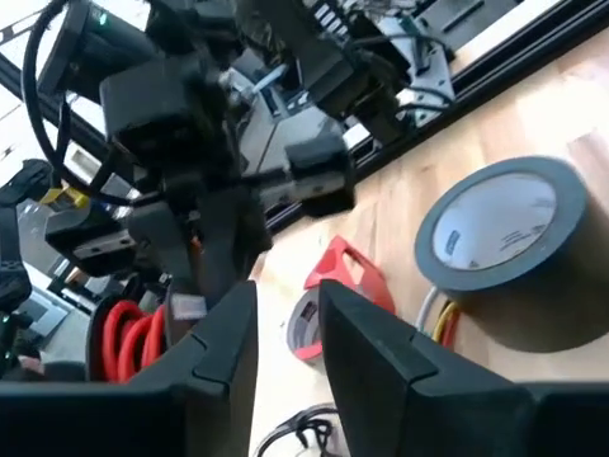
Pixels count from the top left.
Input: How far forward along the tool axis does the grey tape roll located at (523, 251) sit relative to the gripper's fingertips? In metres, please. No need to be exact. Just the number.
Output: 0.11
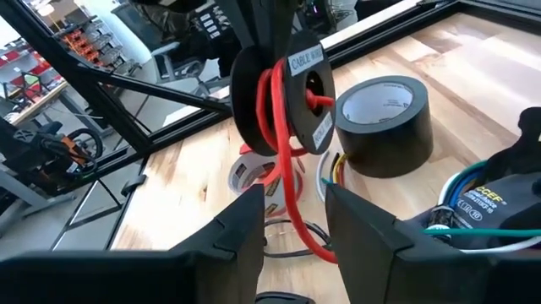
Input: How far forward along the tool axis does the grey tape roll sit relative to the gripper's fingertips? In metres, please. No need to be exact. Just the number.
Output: 0.17
